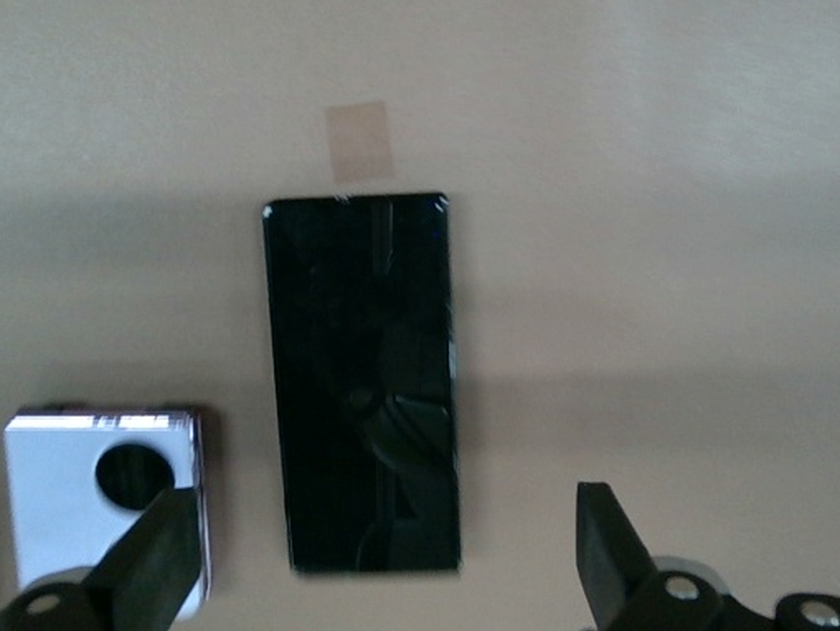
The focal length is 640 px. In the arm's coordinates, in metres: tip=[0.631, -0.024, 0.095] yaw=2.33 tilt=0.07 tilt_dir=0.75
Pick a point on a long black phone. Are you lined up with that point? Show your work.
Long black phone: at (363, 382)
Going straight down, the gripper lands at: (404, 377)
Offset right in the picture ≈ -0.016 m
Offset up in the picture ≈ -0.001 m
Picture right, in the arm's axes = (cos(yaw), sin(yaw)) = (cos(2.33), sin(2.33)) = (-0.688, 0.725)
Picture up, in the arm's axes = (-sin(yaw), cos(yaw)) = (-0.725, -0.688)
Move = offset right × picture right + offset up × picture up = -0.016 × (-0.688, 0.725) + (-0.001) × (-0.725, -0.688) = (0.012, -0.011) m
Goal = tip + move = (0.631, -0.024) + (0.012, -0.011) = (0.643, -0.035) m
Distance to move = √(0.012² + (-0.011)²) = 0.016 m
Lined up (within 0.02 m)? 0.016 < 0.02, so yes
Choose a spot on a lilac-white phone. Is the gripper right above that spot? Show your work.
Lilac-white phone: at (73, 488)
Going straight down, the gripper lands at: (404, 377)
Offset right in the picture ≈ -0.134 m
Offset up in the picture ≈ -0.042 m
Picture right, in the arm's axes = (cos(yaw), sin(yaw)) = (cos(2.33), sin(2.33)) = (-0.688, 0.725)
Picture up, in the arm's axes = (-sin(yaw), cos(yaw)) = (-0.725, -0.688)
Move = offset right × picture right + offset up × picture up = -0.134 × (-0.688, 0.725) + (-0.042) × (-0.725, -0.688) = (0.123, -0.068) m
Goal = tip + move = (0.631, -0.024) + (0.123, -0.068) = (0.754, -0.092) m
Distance to move = √(0.123² + (-0.068)²) = 0.141 m
Lined up (within 0.02 m)? 0.141 ≥ 0.02, so no
